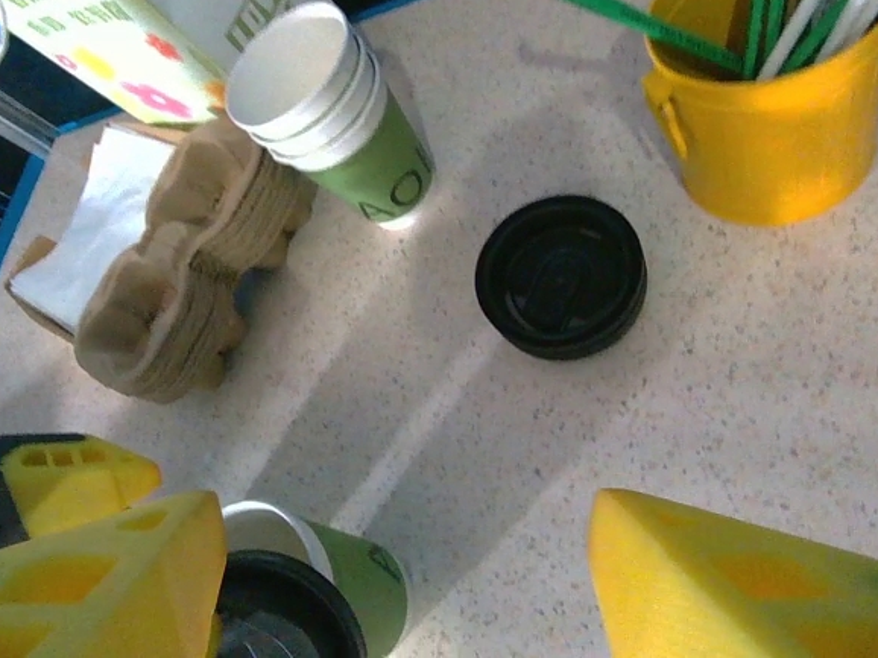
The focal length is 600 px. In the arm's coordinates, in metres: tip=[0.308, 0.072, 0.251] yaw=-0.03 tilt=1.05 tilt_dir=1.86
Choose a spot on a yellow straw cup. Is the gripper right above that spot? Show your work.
Yellow straw cup: pixel (758, 111)
Going straight down, the gripper lands at: (646, 589)
Error right in the image ~ 0.092 m
Error up in the image ~ 0.168 m
Image right, in the arm's axes = (cos(yaw), sin(yaw)) = (cos(-0.03), sin(-0.03)) = (1.000, -0.030)
Image up, in the arm's axes = (-sin(yaw), cos(yaw)) = (0.030, 1.000)
Move = error right * image right + error up * image up = 0.092 * (1.000, -0.030) + 0.168 * (0.030, 1.000) = (0.097, 0.165) m
Target = tip + move = (0.308, 0.072) + (0.097, 0.165) = (0.405, 0.237) m
Distance to move = sqrt(0.097**2 + 0.165**2) = 0.191 m
Lined up (within 0.02 m)? 0.191 >= 0.02, so no
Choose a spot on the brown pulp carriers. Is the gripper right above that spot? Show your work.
Brown pulp carriers: pixel (183, 278)
Going straight down, the gripper lands at: (646, 589)
Error right in the image ~ -0.251 m
Error up in the image ~ 0.195 m
Image right, in the arm's axes = (cos(yaw), sin(yaw)) = (cos(-0.03), sin(-0.03)) = (1.000, -0.030)
Image up, in the arm's axes = (-sin(yaw), cos(yaw)) = (0.030, 1.000)
Move = error right * image right + error up * image up = -0.251 * (1.000, -0.030) + 0.195 * (0.030, 1.000) = (-0.245, 0.203) m
Target = tip + move = (0.308, 0.072) + (-0.245, 0.203) = (0.063, 0.275) m
Distance to move = sqrt((-0.245)**2 + 0.203**2) = 0.318 m
Lined up (within 0.02 m)? 0.318 >= 0.02, so no
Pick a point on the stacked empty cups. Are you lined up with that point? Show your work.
Stacked empty cups: pixel (334, 111)
Going straight down, the gripper lands at: (646, 589)
Error right in the image ~ -0.099 m
Error up in the image ~ 0.238 m
Image right, in the arm's axes = (cos(yaw), sin(yaw)) = (cos(-0.03), sin(-0.03)) = (1.000, -0.030)
Image up, in the arm's axes = (-sin(yaw), cos(yaw)) = (0.030, 1.000)
Move = error right * image right + error up * image up = -0.099 * (1.000, -0.030) + 0.238 * (0.030, 1.000) = (-0.092, 0.241) m
Target = tip + move = (0.308, 0.072) + (-0.092, 0.241) = (0.216, 0.313) m
Distance to move = sqrt((-0.092)**2 + 0.241**2) = 0.258 m
Lined up (within 0.02 m)? 0.258 >= 0.02, so no
